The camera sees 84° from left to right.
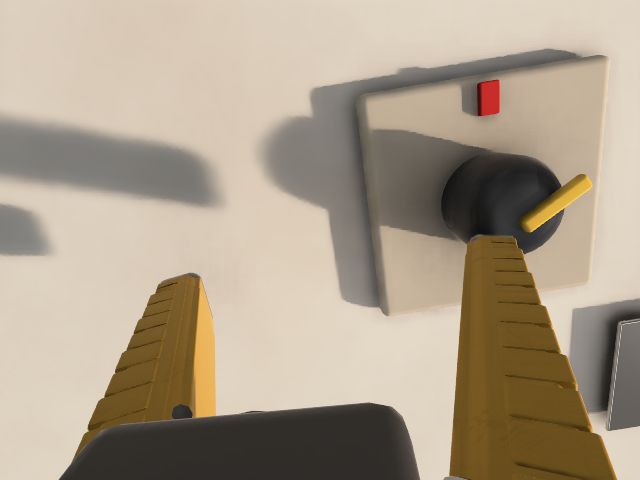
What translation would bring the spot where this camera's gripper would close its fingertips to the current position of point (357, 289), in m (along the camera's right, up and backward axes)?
(0.017, -0.012, -0.054)

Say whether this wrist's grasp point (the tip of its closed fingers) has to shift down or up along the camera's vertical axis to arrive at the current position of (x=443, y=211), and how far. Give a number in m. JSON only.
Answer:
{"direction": "up", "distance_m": 0.035}

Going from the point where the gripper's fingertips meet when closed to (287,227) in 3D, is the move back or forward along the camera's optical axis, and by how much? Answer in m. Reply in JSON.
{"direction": "forward", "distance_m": 0.040}

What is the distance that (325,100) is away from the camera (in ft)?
0.615

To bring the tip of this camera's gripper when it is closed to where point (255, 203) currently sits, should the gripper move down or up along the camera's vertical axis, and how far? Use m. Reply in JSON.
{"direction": "up", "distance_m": 0.041}

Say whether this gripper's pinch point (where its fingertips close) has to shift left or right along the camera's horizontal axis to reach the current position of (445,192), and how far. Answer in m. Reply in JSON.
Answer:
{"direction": "right", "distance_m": 0.061}

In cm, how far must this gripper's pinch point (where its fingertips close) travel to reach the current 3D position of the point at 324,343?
8.1

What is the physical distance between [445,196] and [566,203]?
2.11 inches

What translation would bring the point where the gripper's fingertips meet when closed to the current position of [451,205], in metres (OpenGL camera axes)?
(0.061, 0.037, -0.013)

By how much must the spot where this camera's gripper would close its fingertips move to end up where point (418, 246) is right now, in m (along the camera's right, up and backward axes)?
(0.050, 0.016, -0.034)

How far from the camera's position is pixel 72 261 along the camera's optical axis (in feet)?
0.686

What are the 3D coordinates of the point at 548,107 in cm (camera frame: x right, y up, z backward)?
(11.8, 6.8, -18.2)

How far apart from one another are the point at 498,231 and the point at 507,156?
36 mm

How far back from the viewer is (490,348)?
0.084 m

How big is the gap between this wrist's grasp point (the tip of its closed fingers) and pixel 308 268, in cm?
5.0

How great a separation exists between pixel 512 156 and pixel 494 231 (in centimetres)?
3.6

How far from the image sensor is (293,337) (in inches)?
9.09

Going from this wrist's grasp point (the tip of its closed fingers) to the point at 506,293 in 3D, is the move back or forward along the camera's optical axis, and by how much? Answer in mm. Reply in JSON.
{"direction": "back", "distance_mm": 64}

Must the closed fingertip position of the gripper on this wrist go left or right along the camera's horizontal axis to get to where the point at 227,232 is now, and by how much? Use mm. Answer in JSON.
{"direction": "left", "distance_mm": 61}

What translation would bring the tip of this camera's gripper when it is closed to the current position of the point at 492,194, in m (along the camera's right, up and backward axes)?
(0.073, 0.040, 0.006)
